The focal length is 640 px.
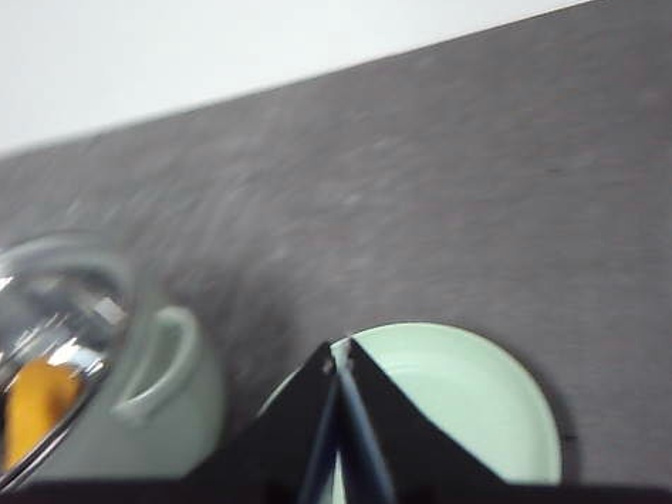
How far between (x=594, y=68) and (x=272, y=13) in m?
0.393

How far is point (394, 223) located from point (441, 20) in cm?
32.1

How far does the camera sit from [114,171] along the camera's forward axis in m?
0.856

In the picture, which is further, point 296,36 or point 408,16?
point 296,36

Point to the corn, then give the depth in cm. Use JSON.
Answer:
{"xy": [41, 411], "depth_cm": 43.8}

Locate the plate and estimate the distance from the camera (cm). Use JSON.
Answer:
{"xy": [470, 408], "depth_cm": 40.4}

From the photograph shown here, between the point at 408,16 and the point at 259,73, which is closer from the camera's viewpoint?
the point at 408,16

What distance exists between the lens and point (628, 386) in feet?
1.247

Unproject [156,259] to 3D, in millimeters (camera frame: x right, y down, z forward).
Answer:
(-186, 7, 667)

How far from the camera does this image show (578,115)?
1.863 ft

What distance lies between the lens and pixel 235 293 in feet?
1.907

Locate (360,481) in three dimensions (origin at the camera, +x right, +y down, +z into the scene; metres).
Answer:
(0.004, 0.035, 0.099)

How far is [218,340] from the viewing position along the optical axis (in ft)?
1.789

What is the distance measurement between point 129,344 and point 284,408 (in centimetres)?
30.4

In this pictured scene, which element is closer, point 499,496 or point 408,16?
point 499,496

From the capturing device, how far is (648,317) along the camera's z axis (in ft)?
1.330

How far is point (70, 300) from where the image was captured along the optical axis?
506 mm

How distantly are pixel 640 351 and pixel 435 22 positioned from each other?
0.497 meters

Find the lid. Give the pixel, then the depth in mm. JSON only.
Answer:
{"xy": [3, 349], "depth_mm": 509}

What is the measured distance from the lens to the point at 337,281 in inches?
21.20
